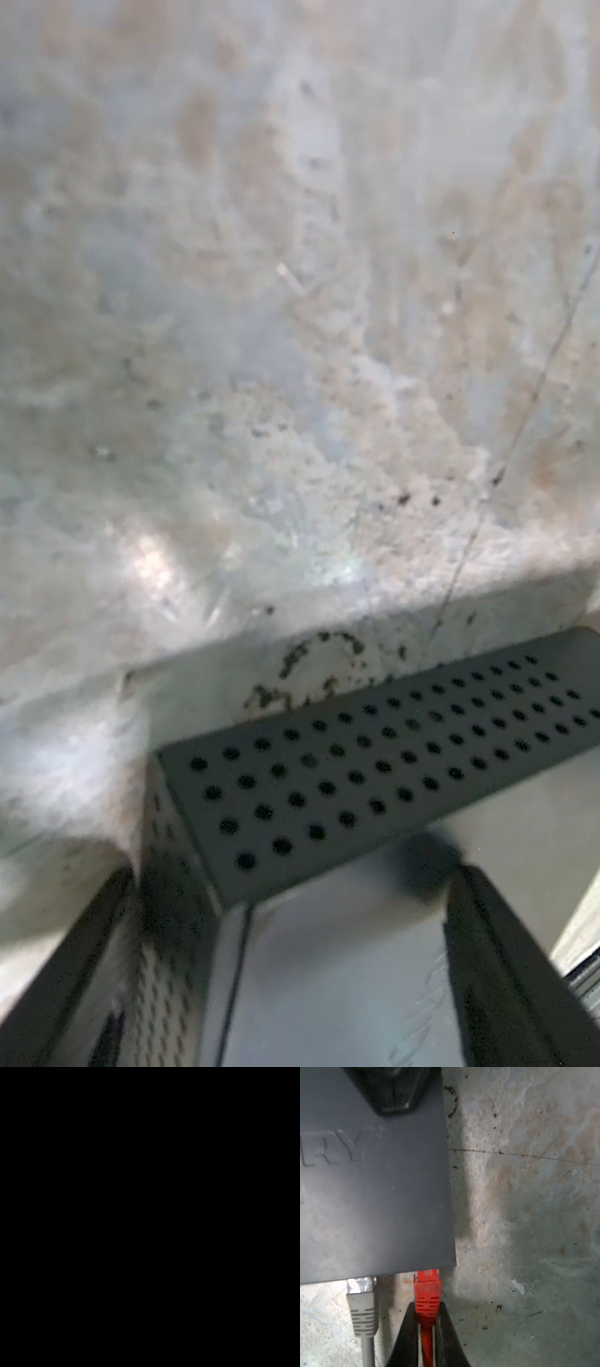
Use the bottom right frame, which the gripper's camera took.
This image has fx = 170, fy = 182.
the grey plug at (362,1308) z-depth	7.9 centimeters
the grey plug at (362,1308) L/R of the gripper	Left
Wrist image vertical direction from the gripper's centerline for the grey plug at (362,1308)	Up
